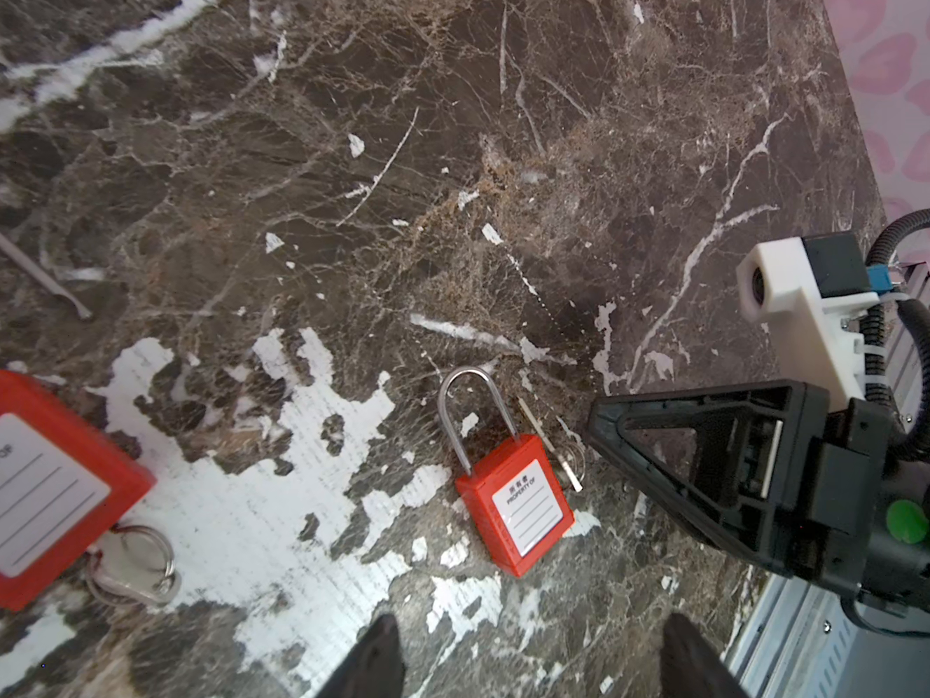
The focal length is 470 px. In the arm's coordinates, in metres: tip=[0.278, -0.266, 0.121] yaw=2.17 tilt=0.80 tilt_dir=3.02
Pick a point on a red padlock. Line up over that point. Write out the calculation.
Red padlock: pixel (513, 505)
Going straight down, the gripper lands at: (364, 535)
Error right in the picture ≈ 0.058 m
Error up in the picture ≈ 0.008 m
Picture right, in the arm's axes = (cos(yaw), sin(yaw)) = (cos(2.17), sin(2.17)) = (-0.564, 0.826)
Picture up, in the arm's axes = (-sin(yaw), cos(yaw)) = (-0.826, -0.564)
Move = error right × picture right + error up × picture up = 0.058 × (-0.564, 0.826) + 0.008 × (-0.826, -0.564) = (-0.039, 0.043) m
Goal = tip + move = (0.278, -0.266) + (-0.039, 0.043) = (0.239, -0.223) m
Distance to move = √((-0.039)² + 0.043²) = 0.058 m
Lined up before moving (within 0.02 m)? 0.058 ≥ 0.02, so no
